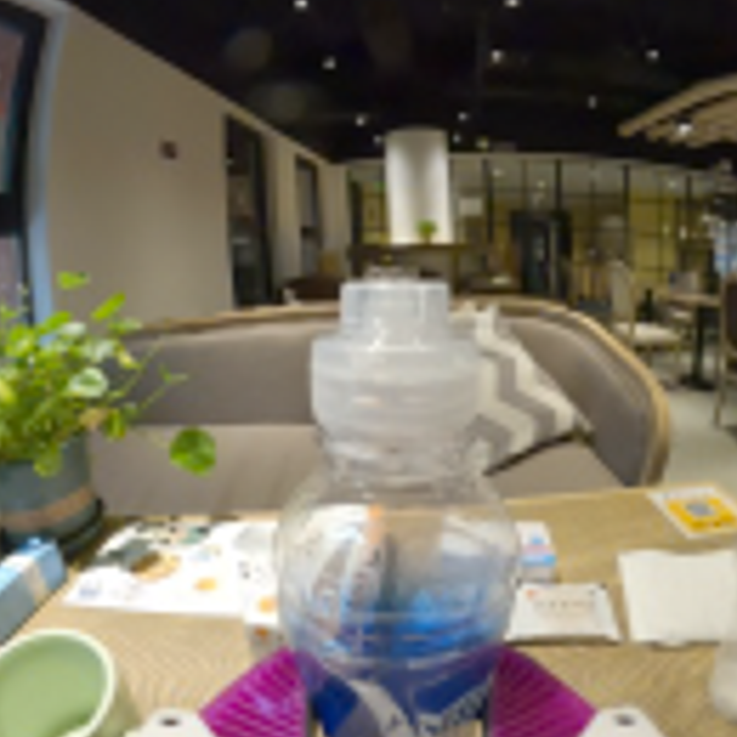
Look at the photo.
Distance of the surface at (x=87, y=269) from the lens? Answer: 185 cm
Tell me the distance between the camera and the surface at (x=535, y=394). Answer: 115 cm
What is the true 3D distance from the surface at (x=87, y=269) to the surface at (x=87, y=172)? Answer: 45 cm
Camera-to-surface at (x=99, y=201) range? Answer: 191 cm
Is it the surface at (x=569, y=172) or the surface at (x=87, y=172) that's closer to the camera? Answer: the surface at (x=87, y=172)
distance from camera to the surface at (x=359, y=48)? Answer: 369 cm
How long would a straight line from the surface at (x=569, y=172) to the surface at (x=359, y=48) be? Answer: 333 cm
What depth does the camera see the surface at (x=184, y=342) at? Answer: 146 cm
